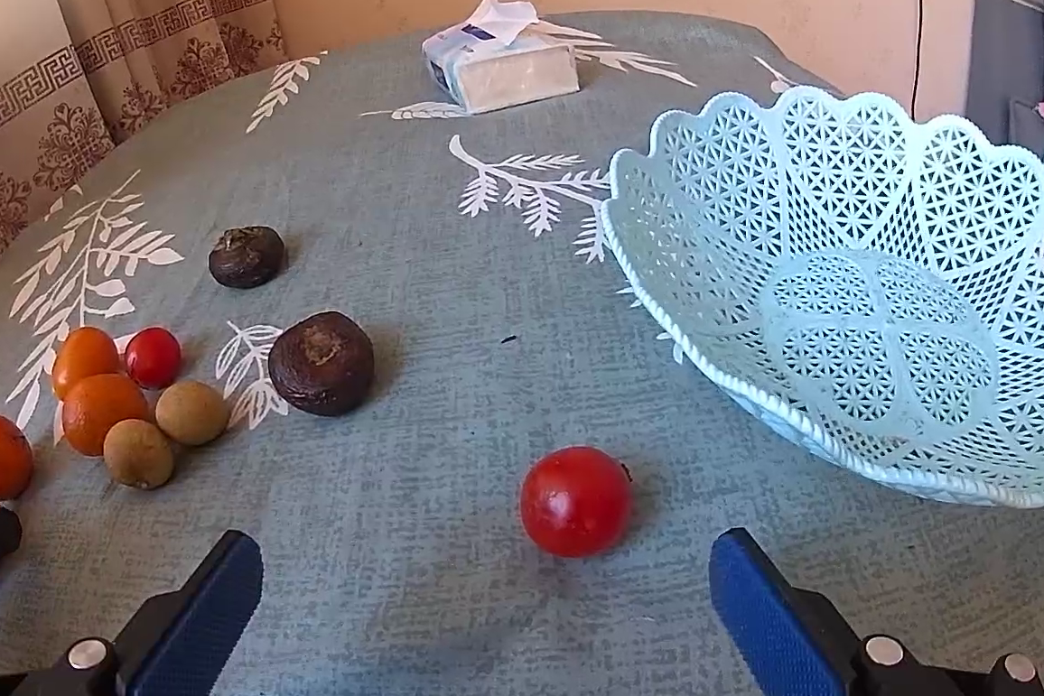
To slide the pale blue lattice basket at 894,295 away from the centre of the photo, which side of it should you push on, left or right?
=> left
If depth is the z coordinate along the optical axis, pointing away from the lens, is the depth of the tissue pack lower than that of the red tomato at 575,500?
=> no
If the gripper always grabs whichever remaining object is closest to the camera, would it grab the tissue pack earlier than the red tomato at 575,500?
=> no
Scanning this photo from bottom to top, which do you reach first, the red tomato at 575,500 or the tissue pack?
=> the red tomato
